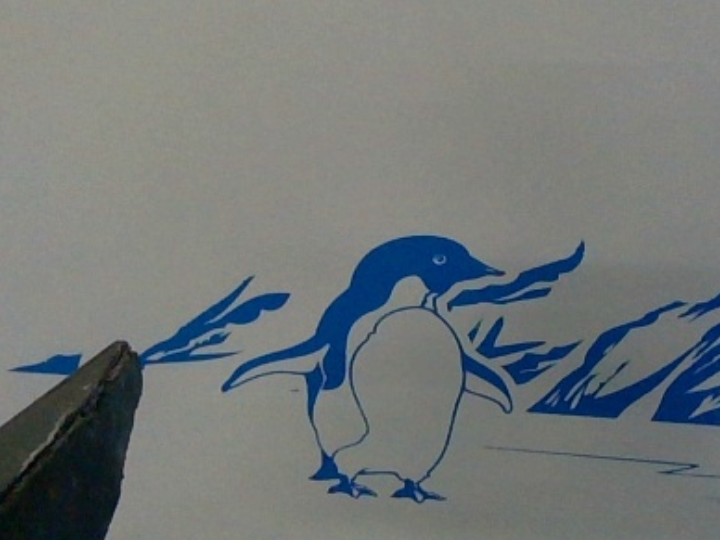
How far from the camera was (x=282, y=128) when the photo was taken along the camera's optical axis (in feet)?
0.733

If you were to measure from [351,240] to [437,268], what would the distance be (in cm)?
3.0

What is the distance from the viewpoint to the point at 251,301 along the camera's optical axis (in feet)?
0.857

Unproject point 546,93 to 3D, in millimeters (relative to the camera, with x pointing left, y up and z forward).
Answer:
(-53, 50, 208)

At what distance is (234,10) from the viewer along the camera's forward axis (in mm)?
204

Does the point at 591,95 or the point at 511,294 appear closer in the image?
the point at 591,95

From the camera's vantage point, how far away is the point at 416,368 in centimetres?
27.0

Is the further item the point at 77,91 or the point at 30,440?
the point at 77,91

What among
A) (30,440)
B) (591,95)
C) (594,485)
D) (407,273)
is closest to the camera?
(30,440)

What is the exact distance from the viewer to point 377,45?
8.10 inches

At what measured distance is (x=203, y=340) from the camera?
0.273m

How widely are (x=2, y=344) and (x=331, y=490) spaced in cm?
14.2

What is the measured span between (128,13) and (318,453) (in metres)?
0.181

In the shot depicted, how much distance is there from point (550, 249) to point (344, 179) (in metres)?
0.070

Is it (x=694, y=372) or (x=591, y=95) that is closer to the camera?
(x=591, y=95)

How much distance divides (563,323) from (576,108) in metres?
0.078

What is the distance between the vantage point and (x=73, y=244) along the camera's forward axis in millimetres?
255

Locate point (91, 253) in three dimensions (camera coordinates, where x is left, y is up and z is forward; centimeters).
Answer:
(9.3, 0.6, 25.7)

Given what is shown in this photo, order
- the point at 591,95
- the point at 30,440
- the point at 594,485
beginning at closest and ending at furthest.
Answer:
the point at 30,440
the point at 591,95
the point at 594,485

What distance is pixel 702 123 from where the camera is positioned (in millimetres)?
209

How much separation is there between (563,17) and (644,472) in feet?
0.603

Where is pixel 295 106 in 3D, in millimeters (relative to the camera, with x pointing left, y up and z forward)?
(19, 49, 219)

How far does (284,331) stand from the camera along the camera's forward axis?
0.266 metres
